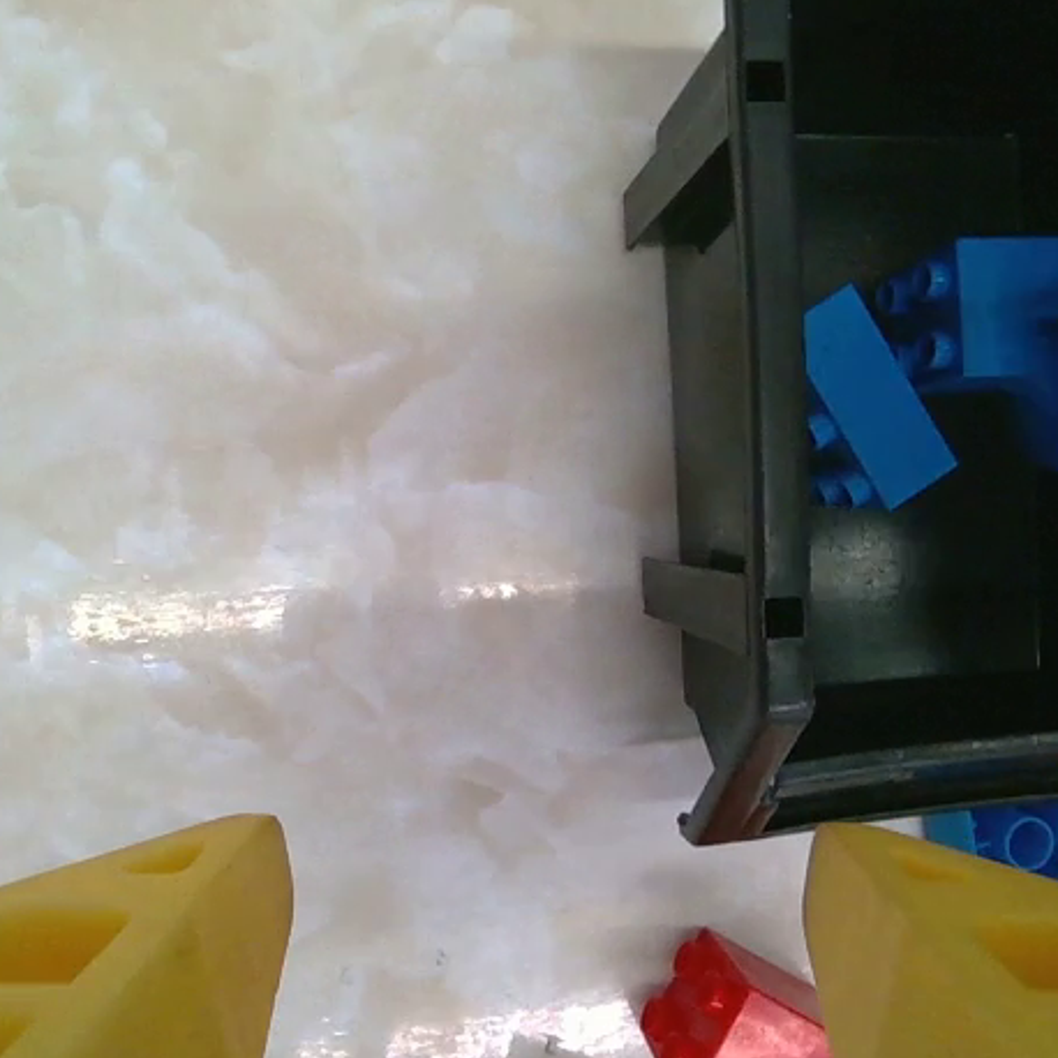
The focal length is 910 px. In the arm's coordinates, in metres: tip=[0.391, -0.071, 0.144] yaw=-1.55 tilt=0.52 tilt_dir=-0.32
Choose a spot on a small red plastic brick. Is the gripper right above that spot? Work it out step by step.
Small red plastic brick: at (733, 1017)
Spot straight below the gripper: (445, 689)
Error right in the image ≈ 0.063 m
Error up in the image ≈ -0.070 m
Image right, in the arm's axes = (cos(yaw), sin(yaw)) = (cos(-1.55), sin(-1.55)) = (0.021, -1.000)
Image up, in the arm's axes = (-sin(yaw), cos(yaw)) = (1.000, 0.021)
Move = error right × image right + error up × image up = 0.063 × (0.021, -1.000) + (-0.070) × (1.000, 0.021) = (-0.069, -0.064) m
Goal = tip + move = (0.391, -0.071) + (-0.069, -0.064) = (0.322, -0.135) m
Length of the move = √((-0.069)² + (-0.064)²) = 0.094 m
Lined up (within 0.02 m)? 0.094 ≥ 0.02, so no
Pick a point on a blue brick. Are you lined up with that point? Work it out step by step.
Blue brick: at (876, 440)
Spot straight below the gripper: (445, 689)
Error right in the image ≈ 0.092 m
Error up in the image ≈ 0.059 m
Image right, in the arm's axes = (cos(yaw), sin(yaw)) = (cos(-1.55), sin(-1.55)) = (0.021, -1.000)
Image up, in the arm's axes = (-sin(yaw), cos(yaw)) = (1.000, 0.021)
Move = error right × image right + error up × image up = 0.092 × (0.021, -1.000) + 0.059 × (1.000, 0.021) = (0.061, -0.091) m
Goal = tip + move = (0.391, -0.071) + (0.061, -0.091) = (0.452, -0.162) m
Length of the move = √(0.061² + (-0.091)²) = 0.110 m
Lined up (within 0.02 m)? 0.110 ≥ 0.02, so no
